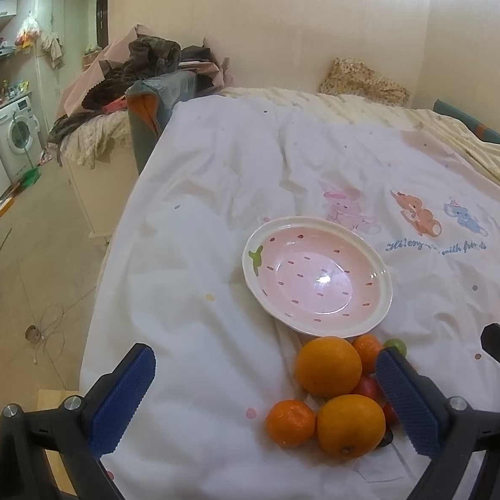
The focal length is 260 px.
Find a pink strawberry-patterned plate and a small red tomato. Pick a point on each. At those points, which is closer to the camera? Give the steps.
Pink strawberry-patterned plate: at (311, 273), depth: about 35.0 cm
Small red tomato: at (368, 388), depth: about 22.5 cm
Compare the depths: 22.5 < 35.0
Answer: small red tomato
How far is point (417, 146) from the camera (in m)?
0.731
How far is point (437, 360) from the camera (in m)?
0.256
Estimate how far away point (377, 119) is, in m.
0.898
